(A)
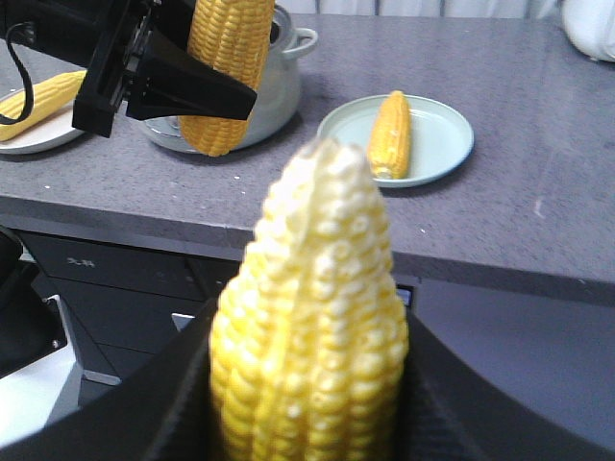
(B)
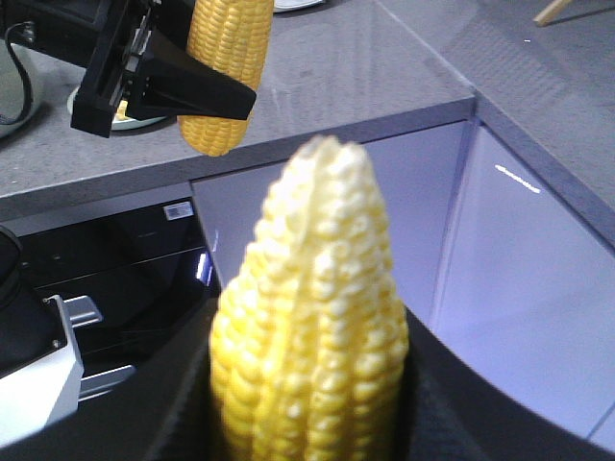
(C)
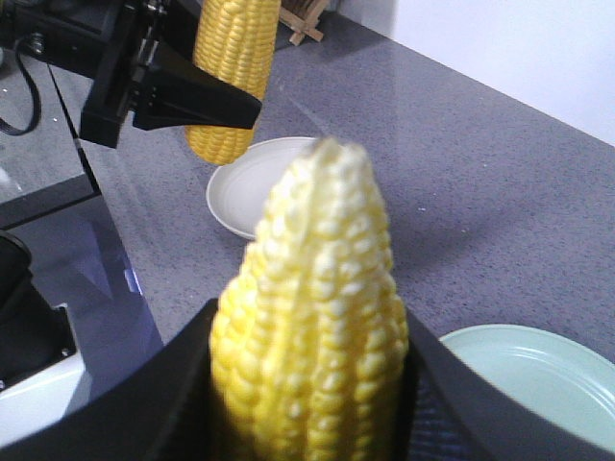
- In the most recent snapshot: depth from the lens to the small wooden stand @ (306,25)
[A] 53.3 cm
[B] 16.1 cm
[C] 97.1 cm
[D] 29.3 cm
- C
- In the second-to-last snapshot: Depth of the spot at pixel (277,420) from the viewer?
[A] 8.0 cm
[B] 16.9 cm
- A
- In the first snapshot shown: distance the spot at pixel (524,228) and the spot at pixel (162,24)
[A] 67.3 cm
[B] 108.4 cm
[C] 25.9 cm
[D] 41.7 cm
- D
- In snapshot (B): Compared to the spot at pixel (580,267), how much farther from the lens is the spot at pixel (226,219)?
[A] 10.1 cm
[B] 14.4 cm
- A
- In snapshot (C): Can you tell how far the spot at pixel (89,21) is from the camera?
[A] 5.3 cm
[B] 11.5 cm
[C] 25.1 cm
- C
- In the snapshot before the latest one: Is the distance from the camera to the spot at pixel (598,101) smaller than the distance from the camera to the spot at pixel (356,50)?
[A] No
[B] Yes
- B
